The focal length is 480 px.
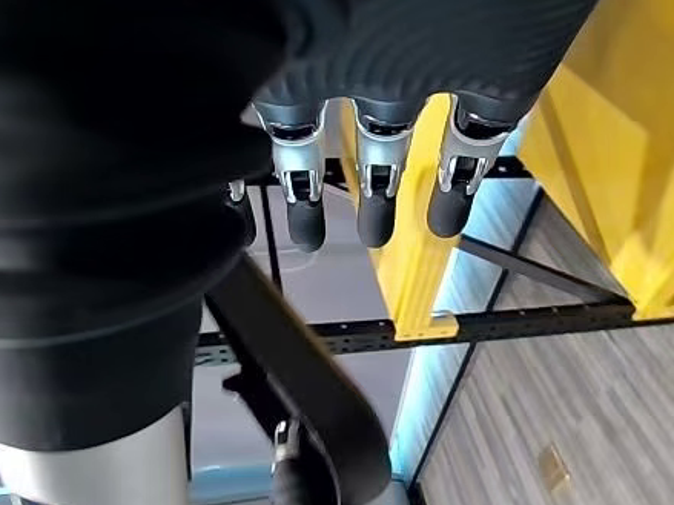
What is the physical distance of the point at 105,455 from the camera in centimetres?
8.2

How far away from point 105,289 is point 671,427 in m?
1.062

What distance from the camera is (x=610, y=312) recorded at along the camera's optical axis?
0.695 meters

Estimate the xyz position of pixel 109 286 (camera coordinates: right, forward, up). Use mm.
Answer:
(-29, 64, -5)

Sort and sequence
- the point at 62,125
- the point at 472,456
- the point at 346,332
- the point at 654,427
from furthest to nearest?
the point at 472,456 → the point at 654,427 → the point at 346,332 → the point at 62,125

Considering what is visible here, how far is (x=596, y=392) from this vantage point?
3.326 ft

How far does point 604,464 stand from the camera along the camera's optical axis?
982mm

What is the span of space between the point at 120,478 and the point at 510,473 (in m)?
1.470

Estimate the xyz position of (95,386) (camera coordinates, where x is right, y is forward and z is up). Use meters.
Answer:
(-0.037, 0.074, -0.021)

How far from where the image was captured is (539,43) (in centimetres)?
7.9

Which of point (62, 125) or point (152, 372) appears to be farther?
point (152, 372)

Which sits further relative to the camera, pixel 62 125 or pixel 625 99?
pixel 625 99

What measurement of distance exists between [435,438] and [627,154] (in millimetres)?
1358

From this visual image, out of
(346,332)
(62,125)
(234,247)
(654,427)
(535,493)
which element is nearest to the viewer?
(62,125)

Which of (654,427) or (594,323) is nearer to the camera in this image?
(594,323)

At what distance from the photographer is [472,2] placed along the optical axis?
2.73 inches

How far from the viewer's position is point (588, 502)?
1023 millimetres

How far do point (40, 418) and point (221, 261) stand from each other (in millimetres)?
38

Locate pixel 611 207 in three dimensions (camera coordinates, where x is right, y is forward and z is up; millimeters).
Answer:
(430, 754, 68)

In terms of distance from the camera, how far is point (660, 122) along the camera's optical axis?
26.33 inches

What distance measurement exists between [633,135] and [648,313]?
263mm

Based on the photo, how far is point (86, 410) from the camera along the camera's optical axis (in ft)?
0.249

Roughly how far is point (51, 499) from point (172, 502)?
24mm
